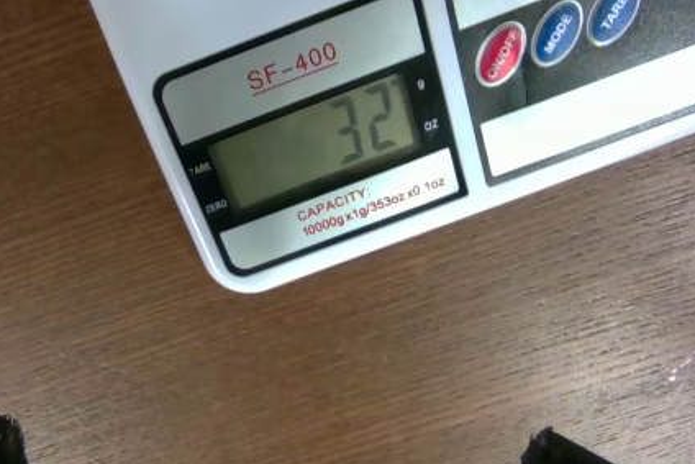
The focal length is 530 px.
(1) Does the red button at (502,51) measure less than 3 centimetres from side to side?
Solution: yes
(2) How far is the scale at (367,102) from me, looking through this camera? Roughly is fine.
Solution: 14 centimetres
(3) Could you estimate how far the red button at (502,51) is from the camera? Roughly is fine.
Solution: 13 centimetres
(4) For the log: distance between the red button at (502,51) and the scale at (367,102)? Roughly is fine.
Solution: 4 centimetres
